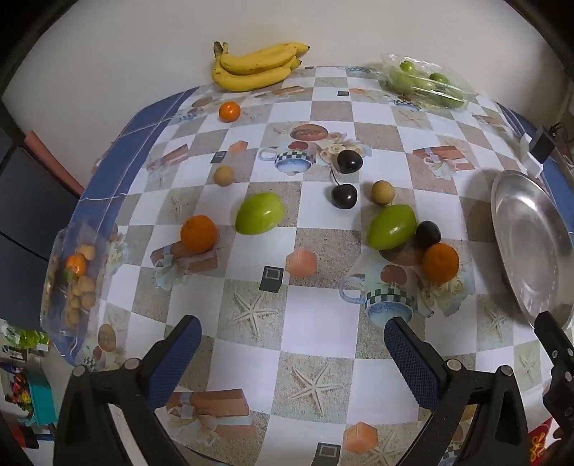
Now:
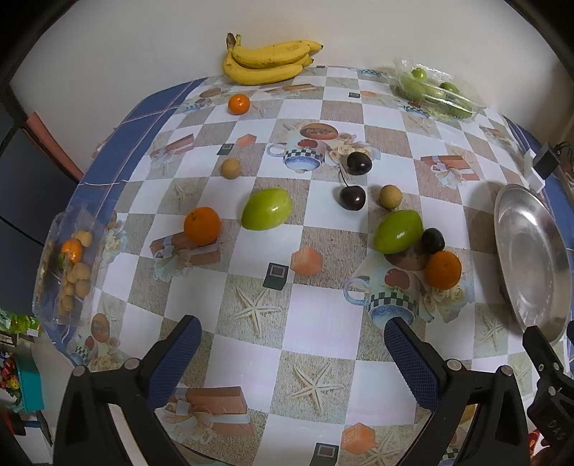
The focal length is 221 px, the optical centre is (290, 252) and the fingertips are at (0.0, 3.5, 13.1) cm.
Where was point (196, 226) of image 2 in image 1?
[192, 234]
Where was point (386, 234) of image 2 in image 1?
[379, 230]
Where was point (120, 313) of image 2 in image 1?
[125, 322]
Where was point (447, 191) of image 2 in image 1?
[442, 182]
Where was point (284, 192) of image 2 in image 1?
[276, 196]
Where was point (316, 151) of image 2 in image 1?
[306, 152]
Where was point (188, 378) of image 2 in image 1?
[190, 382]
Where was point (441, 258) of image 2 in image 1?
[437, 251]
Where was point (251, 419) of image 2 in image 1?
[253, 421]
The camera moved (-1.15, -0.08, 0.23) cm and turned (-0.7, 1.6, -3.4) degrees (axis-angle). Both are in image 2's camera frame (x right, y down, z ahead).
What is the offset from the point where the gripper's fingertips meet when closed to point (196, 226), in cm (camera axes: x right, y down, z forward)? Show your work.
Same point in image 1: (192, 234)
Lens distortion: too large to triangulate
Depth by eye ≈ 20.2 cm
Right of the camera ≈ -9.3 cm
Down from the camera ≈ -2.6 cm
Offset = (right, down, depth) - fingertips = (-9.3, -2.6, 20.2) - (0.0, 3.5, 13.1) = (-9.3, -6.1, 7.1) cm
Between the fingers? no
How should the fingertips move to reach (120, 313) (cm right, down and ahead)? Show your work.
Same point in image 1: (125, 322)
Lens distortion: too large to triangulate
Depth by eye ≈ 20.8 cm
Right of the camera ≈ -21.3 cm
Down from the camera ≈ 7.6 cm
Offset = (right, down, depth) - fingertips = (-21.3, 7.6, 20.8) - (0.0, 3.5, 13.1) = (-21.3, 4.1, 7.7) cm
Between the fingers? no
